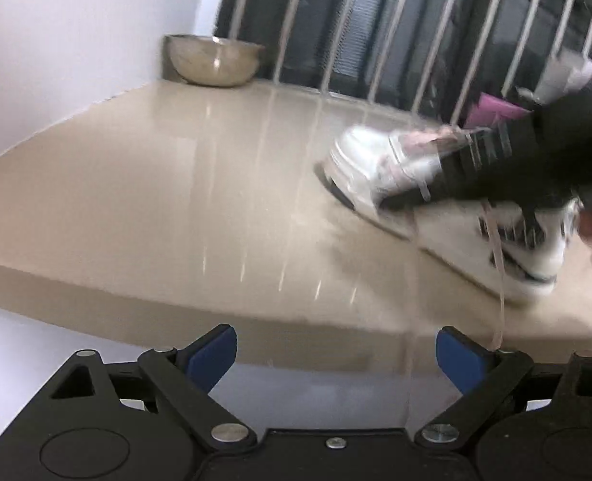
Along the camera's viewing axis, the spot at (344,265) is 23.7 cm out.
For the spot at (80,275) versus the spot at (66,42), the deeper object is the spot at (66,42).
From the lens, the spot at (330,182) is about 35.3 cm away.
